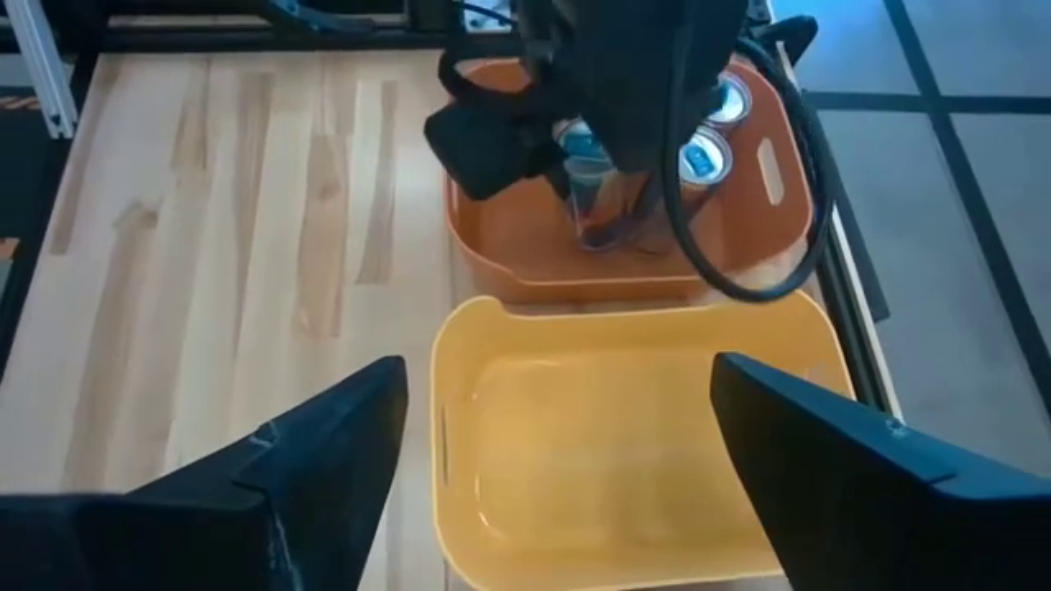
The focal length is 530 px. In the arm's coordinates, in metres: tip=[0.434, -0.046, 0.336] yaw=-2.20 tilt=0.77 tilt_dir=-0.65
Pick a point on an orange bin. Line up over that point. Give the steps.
Orange bin: at (616, 452)
Where the gripper would land: (525, 490)
Gap right in the image ≈ 0.075 m
Gap up in the image ≈ 0.030 m
Image right, in the arm's axes = (cos(yaw), sin(yaw)) = (cos(-2.20), sin(-2.20)) = (-0.589, -0.808)
Image up, in the arm's axes = (-sin(yaw), cos(yaw)) = (0.808, -0.589)
Move = gap right × image right + gap up × image up = 0.075 × (-0.589, -0.808) + 0.030 × (0.808, -0.589) = (-0.020, -0.078) m
Target = tip + move = (0.434, -0.046) + (-0.020, -0.078) = (0.414, -0.124) m
Distance to move = √((-0.020)² + (-0.078)²) = 0.081 m
Lined up to begin with (within 0.02 m)? 0.081 ≥ 0.02, so no
